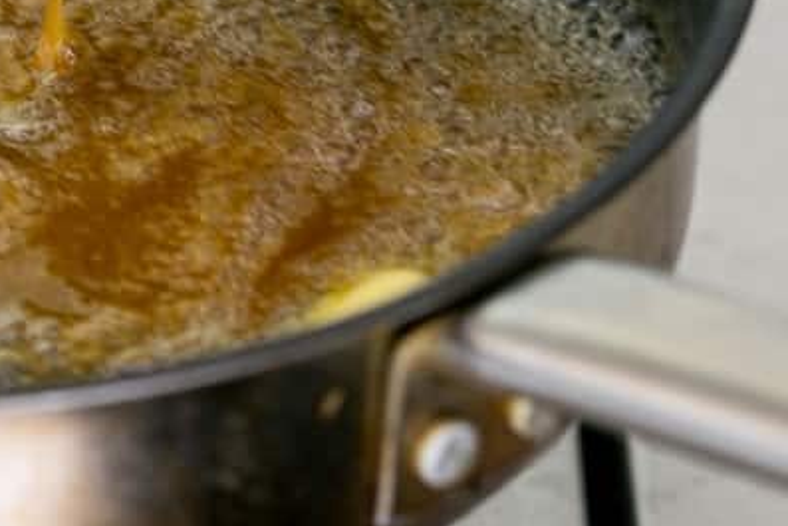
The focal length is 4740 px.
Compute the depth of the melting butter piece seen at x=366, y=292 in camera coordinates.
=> 76.1 centimetres
